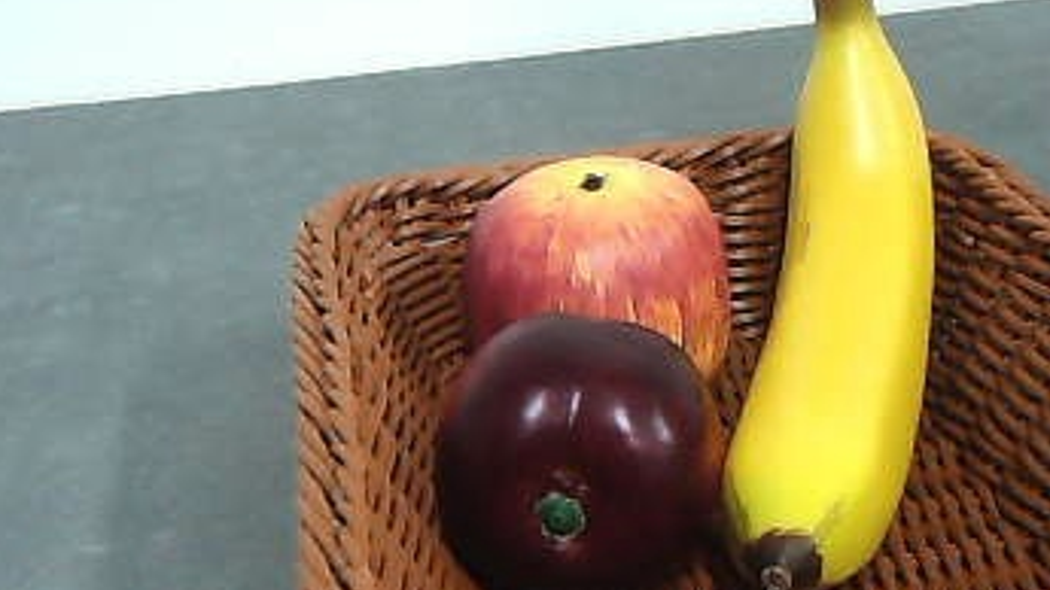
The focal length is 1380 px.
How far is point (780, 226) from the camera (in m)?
0.41
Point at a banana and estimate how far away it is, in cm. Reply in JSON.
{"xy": [823, 442], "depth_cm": 29.6}
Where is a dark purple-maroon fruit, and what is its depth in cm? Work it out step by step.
Location: (579, 463)
Opposite edges: (441, 442), (718, 479)
Apparent size = √((718 - 441)² + (479 - 442)²) = 279 px
Physical size ≈ 6.1 cm
Depth = focal length · physical size / apparent size = 1380 · 6.1 / 279 = 30.2 cm
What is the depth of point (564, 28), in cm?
70.4
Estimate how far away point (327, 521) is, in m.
0.27
